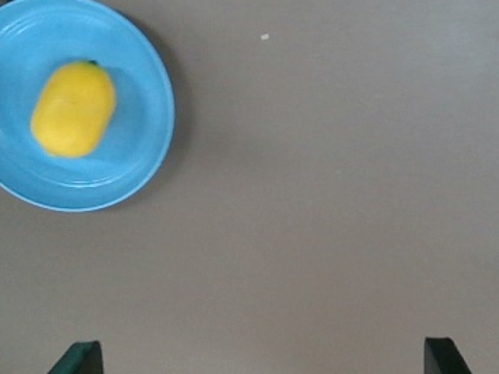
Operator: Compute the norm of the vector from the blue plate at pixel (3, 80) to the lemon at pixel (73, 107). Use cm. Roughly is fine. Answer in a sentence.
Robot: The direct distance between the blue plate and the lemon works out to 9 centimetres.
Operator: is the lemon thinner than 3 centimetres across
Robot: No.
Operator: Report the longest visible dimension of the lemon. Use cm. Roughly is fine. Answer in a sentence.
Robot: The true length of the lemon, not its pixel size, is 8 centimetres.
